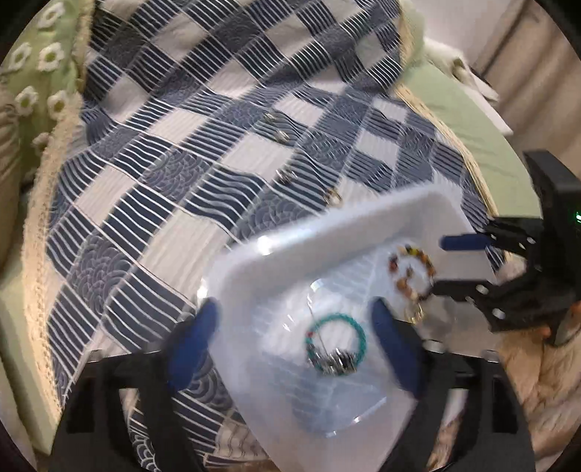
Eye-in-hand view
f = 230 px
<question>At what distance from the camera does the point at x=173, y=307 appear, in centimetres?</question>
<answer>17.1</answer>
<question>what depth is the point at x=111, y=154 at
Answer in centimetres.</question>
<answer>23.1</answer>
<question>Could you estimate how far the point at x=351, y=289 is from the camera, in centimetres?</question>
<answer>21.4</answer>
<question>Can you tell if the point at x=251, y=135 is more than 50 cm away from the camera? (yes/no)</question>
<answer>No.</answer>
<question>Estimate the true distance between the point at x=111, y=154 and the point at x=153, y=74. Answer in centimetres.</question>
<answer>16.2</answer>
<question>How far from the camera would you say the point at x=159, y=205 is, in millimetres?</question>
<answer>212</answer>
